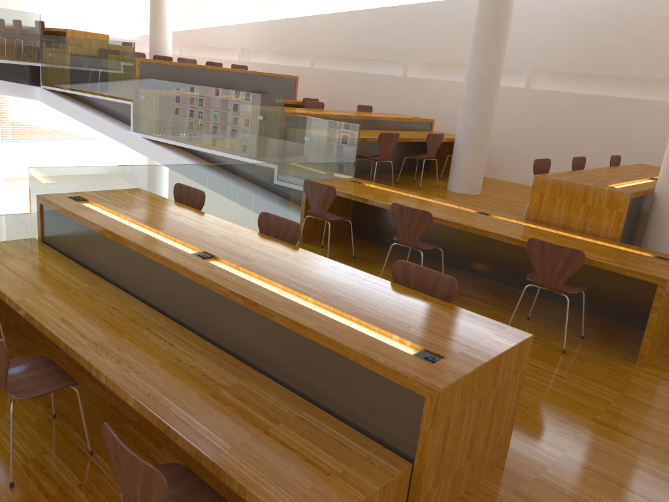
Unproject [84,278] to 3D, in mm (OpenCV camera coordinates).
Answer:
(-1460, 158, 3384)

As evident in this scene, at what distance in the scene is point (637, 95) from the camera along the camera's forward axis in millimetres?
7699

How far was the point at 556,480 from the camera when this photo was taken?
98.8 inches

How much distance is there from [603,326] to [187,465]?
10.5 feet

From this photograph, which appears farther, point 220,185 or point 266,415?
point 220,185

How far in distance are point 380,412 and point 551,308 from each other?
2.97 m

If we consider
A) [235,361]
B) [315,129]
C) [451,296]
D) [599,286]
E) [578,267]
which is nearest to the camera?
[235,361]

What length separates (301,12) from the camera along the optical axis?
1131 centimetres

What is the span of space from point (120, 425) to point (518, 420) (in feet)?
6.79

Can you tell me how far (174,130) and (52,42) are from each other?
3247 millimetres

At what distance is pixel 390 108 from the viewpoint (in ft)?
33.1

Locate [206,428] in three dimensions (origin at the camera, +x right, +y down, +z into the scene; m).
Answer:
(-0.47, 0.64, 2.10)

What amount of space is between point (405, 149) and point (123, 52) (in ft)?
13.9

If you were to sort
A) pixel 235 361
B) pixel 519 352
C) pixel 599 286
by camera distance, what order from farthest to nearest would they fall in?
1. pixel 599 286
2. pixel 235 361
3. pixel 519 352

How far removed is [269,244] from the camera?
3.35 meters

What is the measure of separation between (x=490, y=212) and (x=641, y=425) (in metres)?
2.39

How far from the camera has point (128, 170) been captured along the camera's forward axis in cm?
439

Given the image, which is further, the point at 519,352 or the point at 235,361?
the point at 235,361

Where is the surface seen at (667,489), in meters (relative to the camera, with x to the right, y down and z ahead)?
(1.45, 1.04, 2.53)

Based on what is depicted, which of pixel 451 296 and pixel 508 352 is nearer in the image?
pixel 508 352

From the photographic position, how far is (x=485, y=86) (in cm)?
691

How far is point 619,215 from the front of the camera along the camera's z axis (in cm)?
444

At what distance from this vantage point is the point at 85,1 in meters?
14.3
